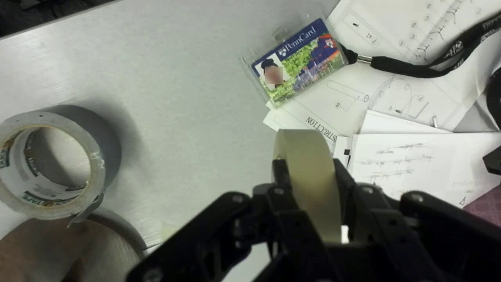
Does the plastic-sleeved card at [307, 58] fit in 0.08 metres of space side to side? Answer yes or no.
yes
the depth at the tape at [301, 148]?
approximately 0.171 metres
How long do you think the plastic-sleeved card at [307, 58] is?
approximately 0.088 metres
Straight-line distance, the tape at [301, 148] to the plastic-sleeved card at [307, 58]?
approximately 0.161 metres
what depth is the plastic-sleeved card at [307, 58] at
approximately 0.301 metres
